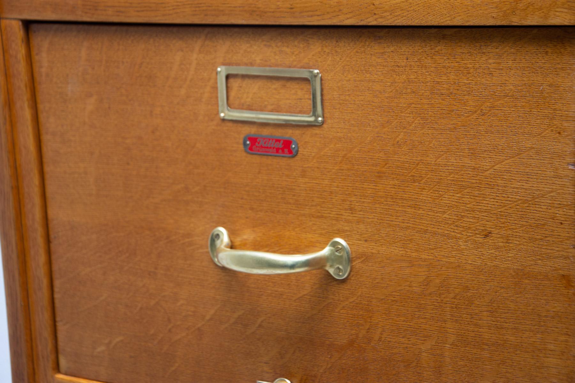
What is the length of the red enamel nameplate at its widest or tallest, whichever is longer in inches?
1.7 inches
What's the biggest dimension of the curved brass pull handle near (279, 262) in inches?
4.5 inches
How far does the curved brass pull handle near (279, 262) lie from the point of view of this shot in inches?
30.5 inches
Now find how far the curved brass pull handle near (279, 262) is from the red enamel nameplate near (270, 145). Use inches.
3.8 inches
